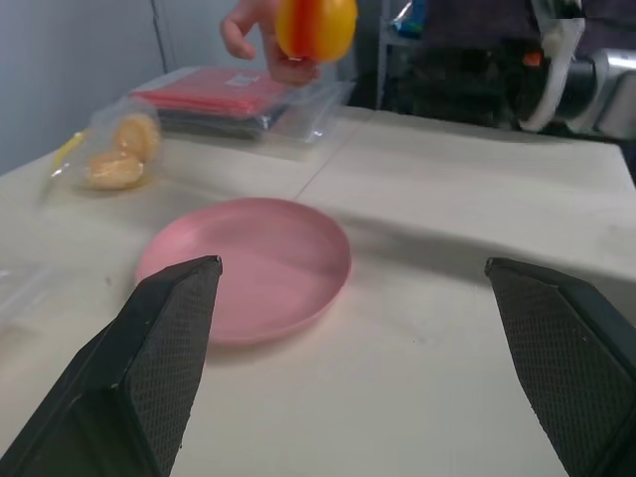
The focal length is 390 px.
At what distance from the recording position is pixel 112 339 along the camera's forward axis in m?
0.064

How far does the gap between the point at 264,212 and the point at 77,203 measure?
0.786 feet

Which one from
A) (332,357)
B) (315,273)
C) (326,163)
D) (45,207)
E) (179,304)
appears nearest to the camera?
(179,304)

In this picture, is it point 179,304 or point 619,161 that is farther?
point 619,161

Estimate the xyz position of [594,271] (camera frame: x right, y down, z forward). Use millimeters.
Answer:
(268, 30, 382)

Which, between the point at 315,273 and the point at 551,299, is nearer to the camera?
the point at 551,299

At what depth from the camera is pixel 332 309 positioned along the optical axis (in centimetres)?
33.7

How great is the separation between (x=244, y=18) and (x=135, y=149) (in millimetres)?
255

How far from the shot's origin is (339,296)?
1.144 ft

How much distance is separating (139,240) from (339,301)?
22.5 centimetres

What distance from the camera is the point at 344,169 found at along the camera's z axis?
21.63 inches

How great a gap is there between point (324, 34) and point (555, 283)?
30.6 cm

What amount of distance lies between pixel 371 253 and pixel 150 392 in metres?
0.343

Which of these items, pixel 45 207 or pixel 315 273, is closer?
pixel 315 273

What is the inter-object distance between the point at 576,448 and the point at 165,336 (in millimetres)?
75

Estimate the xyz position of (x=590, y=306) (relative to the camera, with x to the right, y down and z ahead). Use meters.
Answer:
(0.048, 0.012, 0.069)

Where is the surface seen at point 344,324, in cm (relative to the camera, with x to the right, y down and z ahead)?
(2.0, 6.8, 32.4)

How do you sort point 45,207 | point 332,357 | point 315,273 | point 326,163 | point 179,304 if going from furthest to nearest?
point 326,163 → point 45,207 → point 315,273 → point 332,357 → point 179,304

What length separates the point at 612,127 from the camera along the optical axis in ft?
0.933

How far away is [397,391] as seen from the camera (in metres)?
0.278

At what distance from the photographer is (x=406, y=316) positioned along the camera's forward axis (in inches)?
13.07

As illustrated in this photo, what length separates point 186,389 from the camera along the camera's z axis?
7.7cm

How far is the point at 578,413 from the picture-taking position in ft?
0.223
